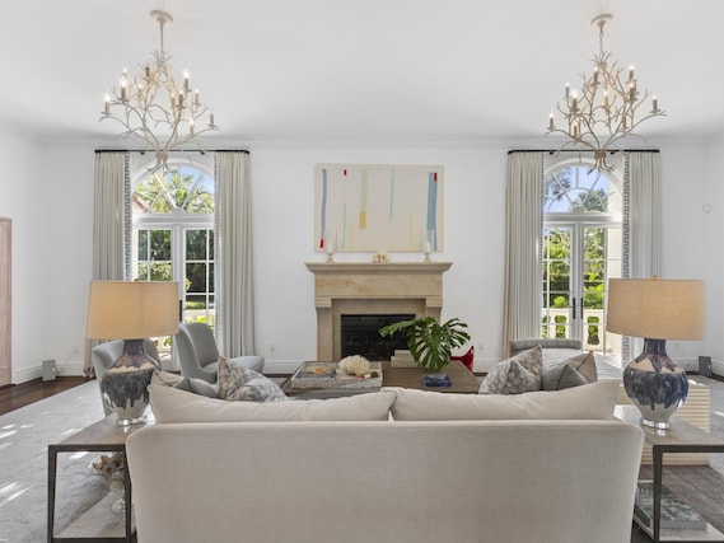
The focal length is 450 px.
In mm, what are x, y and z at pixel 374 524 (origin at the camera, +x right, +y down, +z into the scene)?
(47, 917, 1616)

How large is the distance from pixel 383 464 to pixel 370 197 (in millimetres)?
4739

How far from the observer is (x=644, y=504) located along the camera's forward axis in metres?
2.36

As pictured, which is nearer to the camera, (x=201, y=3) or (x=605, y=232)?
(x=201, y=3)

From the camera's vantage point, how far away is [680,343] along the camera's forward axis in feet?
19.6

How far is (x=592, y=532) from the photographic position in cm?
161

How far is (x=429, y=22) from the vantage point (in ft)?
10.7

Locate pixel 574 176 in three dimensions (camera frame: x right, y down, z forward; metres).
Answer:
(3.02, -1.35, 6.23)

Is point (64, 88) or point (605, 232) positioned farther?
point (605, 232)

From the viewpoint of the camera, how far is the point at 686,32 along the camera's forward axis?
331 cm

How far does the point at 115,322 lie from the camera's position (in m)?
2.41

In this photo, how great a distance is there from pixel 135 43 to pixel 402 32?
2.13 metres

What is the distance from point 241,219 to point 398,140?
7.73ft

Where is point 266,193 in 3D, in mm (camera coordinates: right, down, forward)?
(-1291, -1054, 6121)

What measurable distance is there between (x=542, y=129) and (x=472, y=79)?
5.94 feet

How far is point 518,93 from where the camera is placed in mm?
4485

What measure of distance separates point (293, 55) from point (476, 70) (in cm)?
163

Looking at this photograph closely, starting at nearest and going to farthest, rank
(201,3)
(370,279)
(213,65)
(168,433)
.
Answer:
(168,433), (201,3), (213,65), (370,279)

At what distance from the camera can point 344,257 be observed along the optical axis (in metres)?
6.06

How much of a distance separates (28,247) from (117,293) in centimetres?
463

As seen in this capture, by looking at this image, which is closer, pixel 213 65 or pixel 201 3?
pixel 201 3

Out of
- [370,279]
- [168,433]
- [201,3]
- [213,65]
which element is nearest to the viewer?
[168,433]

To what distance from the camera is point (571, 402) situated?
1.76 meters
